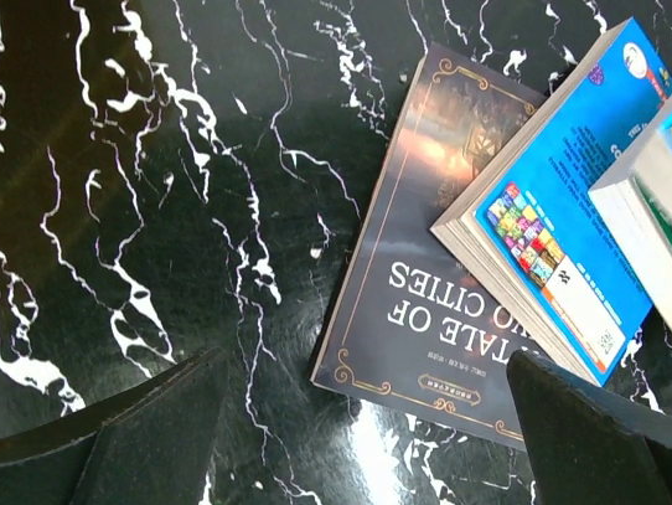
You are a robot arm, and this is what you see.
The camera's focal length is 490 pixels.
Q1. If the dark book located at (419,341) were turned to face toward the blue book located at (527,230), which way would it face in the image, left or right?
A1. right

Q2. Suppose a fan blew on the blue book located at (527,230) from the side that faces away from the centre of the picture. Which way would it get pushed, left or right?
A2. left

